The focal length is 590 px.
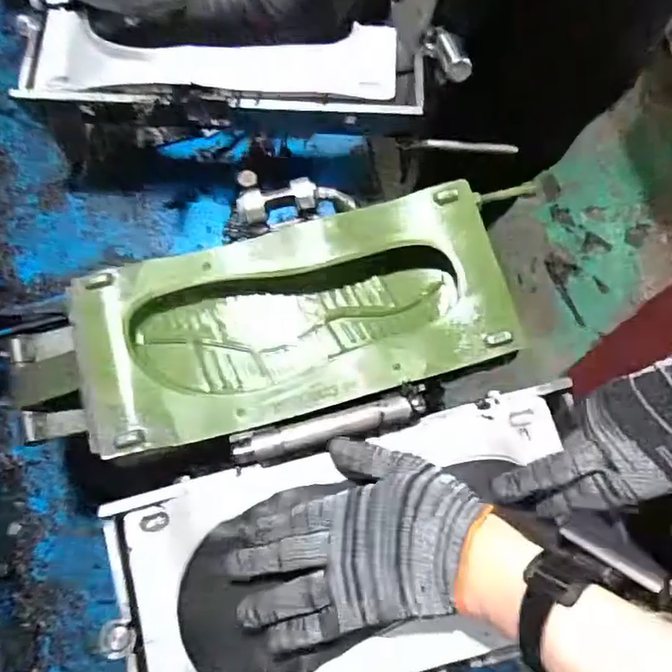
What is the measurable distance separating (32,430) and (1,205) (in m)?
0.379

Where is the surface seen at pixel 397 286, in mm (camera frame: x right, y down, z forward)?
(59, -48, 565)

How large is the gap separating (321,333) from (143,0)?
0.399 meters

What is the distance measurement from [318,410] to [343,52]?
37.1cm

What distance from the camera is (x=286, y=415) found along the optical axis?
0.508m

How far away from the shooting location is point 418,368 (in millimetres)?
504

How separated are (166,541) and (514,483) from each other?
28.5 cm

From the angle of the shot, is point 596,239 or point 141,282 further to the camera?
point 596,239

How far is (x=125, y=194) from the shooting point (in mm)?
759

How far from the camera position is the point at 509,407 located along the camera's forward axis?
0.502 meters

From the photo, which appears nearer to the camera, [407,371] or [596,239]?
[407,371]

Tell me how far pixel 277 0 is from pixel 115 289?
0.337m

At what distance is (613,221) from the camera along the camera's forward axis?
4.913 ft

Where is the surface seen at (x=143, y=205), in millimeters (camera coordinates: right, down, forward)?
(-246, -167, 747)

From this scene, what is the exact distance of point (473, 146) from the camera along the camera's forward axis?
628 millimetres

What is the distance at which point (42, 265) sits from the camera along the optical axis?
0.728 meters

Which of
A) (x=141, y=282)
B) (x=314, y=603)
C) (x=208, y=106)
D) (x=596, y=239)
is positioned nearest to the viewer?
(x=314, y=603)

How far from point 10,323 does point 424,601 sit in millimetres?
568

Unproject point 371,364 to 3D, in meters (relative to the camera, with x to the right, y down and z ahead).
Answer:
(0.031, 0.025, 0.510)

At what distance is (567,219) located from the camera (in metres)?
1.499

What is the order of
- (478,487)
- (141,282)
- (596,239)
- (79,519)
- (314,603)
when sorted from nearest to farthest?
(314,603) < (478,487) < (141,282) < (79,519) < (596,239)

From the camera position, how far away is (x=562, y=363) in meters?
1.437

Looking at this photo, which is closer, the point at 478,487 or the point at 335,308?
the point at 478,487
